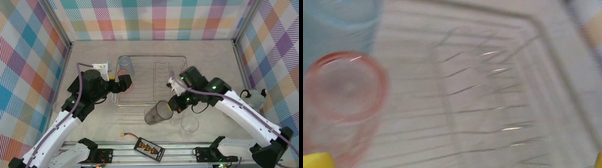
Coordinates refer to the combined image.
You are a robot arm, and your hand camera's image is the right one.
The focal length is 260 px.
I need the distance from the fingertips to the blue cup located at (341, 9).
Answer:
It's 19.2 cm.
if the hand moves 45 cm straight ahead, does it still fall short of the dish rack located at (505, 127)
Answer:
no
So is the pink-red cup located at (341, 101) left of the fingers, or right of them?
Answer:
Left, as far as I can tell.
